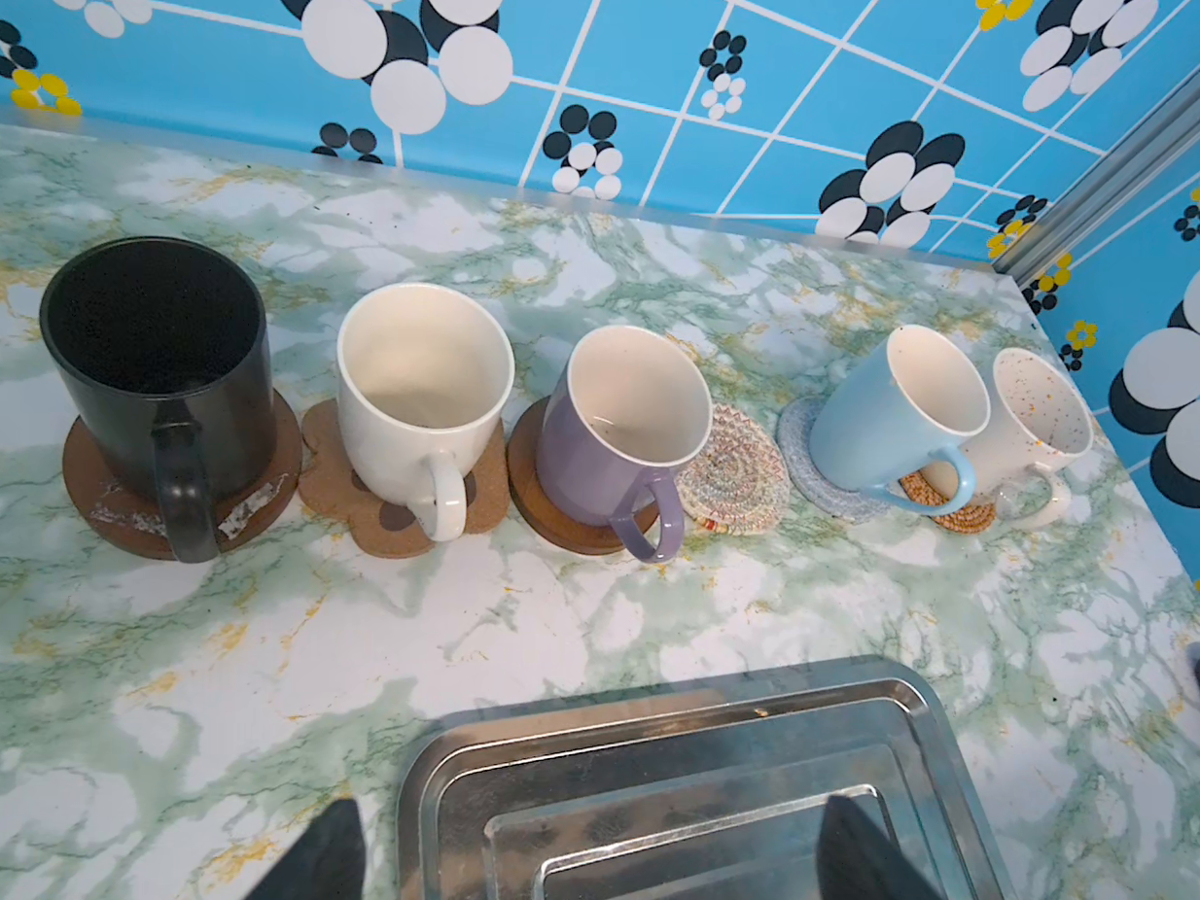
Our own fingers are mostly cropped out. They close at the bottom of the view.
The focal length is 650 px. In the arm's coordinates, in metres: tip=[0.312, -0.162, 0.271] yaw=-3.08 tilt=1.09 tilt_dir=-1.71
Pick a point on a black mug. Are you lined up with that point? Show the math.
Black mug: pixel (155, 325)
Going straight down, the gripper lands at: (381, 894)
Error right in the picture ≈ -0.152 m
Error up in the picture ≈ 0.220 m
Picture right, in the arm's axes = (cos(yaw), sin(yaw)) = (cos(-3.08), sin(-3.08)) = (-0.998, -0.062)
Picture up, in the arm's axes = (-sin(yaw), cos(yaw)) = (0.062, -0.998)
Move = error right × picture right + error up × picture up = -0.152 × (-0.998, -0.062) + 0.220 × (0.062, -0.998) = (0.165, -0.210) m
Target = tip + move = (0.312, -0.162) + (0.165, -0.210) = (0.477, -0.372) m
Length of the move = √(0.165² + (-0.210)²) = 0.267 m
Lined up (within 0.02 m)? 0.267 ≥ 0.02, so no
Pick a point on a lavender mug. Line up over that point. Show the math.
Lavender mug: pixel (628, 406)
Going straight down, the gripper lands at: (381, 894)
Error right in the picture ≈ 0.108 m
Error up in the picture ≈ 0.248 m
Picture right, in the arm's axes = (cos(yaw), sin(yaw)) = (cos(-3.08), sin(-3.08)) = (-0.998, -0.062)
Picture up, in the arm's axes = (-sin(yaw), cos(yaw)) = (0.062, -0.998)
Move = error right × picture right + error up × picture up = 0.108 × (-0.998, -0.062) + 0.248 × (0.062, -0.998) = (-0.092, -0.254) m
Target = tip + move = (0.312, -0.162) + (-0.092, -0.254) = (0.220, -0.416) m
Length of the move = √((-0.092)² + (-0.254)²) = 0.270 m
Lined up already (within 0.02 m)? 0.270 ≥ 0.02, so no
